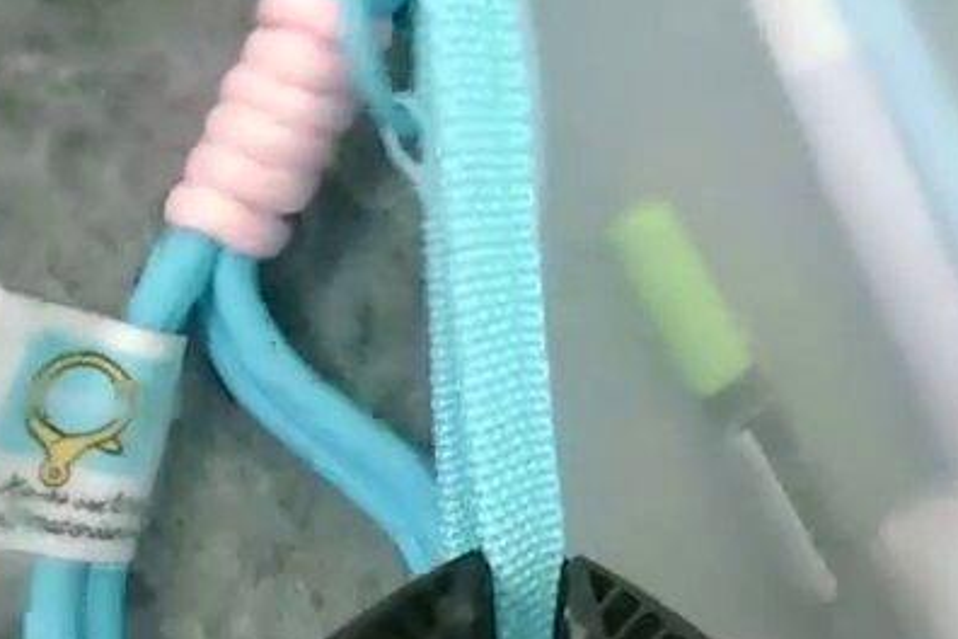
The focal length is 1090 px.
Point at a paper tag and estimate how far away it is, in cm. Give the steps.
Location: (35, 456)
Edges: (6, 548), (72, 310)
Size in the image = sqrt((72 - 6)^2 + (548 - 310)^2) = 247 px
Physical size ≈ 3.2 cm
Depth = focal length * physical size / size in the image = 1090 * 3.2 / 247 = 14.1 cm
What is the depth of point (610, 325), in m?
0.161
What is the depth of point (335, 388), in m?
0.147
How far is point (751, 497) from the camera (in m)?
0.170
